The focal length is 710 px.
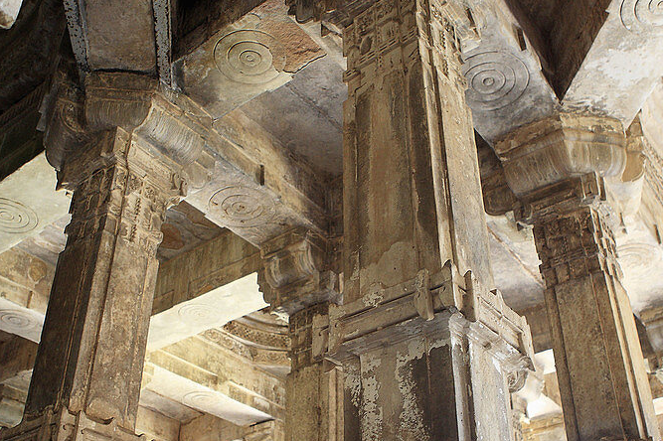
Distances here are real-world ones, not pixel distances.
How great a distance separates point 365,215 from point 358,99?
75cm

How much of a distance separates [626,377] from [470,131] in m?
2.33

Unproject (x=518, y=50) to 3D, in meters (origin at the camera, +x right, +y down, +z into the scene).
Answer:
(1.43, -1.29, 5.52)

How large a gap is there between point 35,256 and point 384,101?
670cm

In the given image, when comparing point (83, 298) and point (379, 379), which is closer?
point (379, 379)

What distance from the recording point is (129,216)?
506 centimetres

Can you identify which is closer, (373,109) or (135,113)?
(373,109)

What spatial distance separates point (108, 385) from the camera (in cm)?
431

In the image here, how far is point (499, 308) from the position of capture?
3043 millimetres

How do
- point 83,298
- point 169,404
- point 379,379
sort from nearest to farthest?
point 379,379 → point 83,298 → point 169,404

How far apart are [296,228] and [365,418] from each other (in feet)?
13.9

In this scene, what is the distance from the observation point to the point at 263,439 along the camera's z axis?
10592 mm

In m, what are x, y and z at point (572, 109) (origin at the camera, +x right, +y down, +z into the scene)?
(2.03, -0.93, 6.07)

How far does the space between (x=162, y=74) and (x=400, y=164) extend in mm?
2791

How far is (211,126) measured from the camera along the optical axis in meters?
5.87

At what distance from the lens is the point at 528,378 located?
29.7 ft

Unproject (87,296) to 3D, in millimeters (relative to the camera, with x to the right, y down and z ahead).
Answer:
(-1555, 488, 4532)

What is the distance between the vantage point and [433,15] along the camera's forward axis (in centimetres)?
396

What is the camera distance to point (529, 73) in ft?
18.6

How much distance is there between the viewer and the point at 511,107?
19.6 feet

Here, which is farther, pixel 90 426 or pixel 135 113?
pixel 135 113

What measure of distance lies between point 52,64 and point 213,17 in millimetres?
1756

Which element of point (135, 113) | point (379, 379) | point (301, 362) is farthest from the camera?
point (301, 362)
